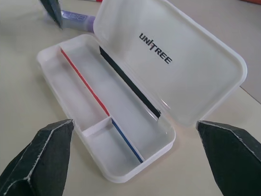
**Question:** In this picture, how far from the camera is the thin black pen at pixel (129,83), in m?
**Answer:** 0.240 m

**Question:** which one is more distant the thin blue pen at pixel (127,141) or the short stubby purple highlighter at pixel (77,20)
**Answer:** the short stubby purple highlighter

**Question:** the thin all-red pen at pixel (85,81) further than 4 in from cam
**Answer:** yes

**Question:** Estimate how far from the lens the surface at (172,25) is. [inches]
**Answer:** 8.0 in

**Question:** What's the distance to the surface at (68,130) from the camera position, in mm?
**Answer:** 90 mm

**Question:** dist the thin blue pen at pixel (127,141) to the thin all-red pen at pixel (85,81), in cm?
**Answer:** 9.1 cm

